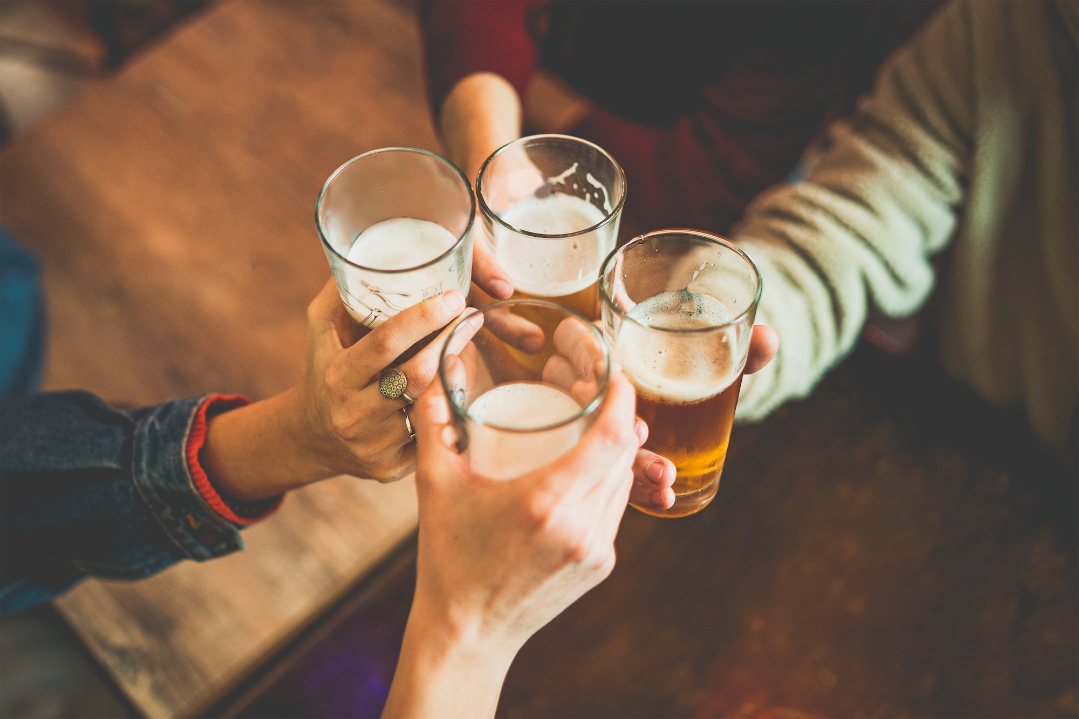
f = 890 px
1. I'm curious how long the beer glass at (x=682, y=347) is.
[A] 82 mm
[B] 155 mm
B
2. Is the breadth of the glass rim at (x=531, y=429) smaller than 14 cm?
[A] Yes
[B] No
A
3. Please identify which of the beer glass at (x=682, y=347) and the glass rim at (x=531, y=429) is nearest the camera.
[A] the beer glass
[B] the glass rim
B
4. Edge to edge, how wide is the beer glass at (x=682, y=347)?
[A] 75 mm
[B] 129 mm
A
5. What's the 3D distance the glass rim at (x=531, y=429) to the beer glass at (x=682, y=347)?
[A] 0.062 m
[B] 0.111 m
B
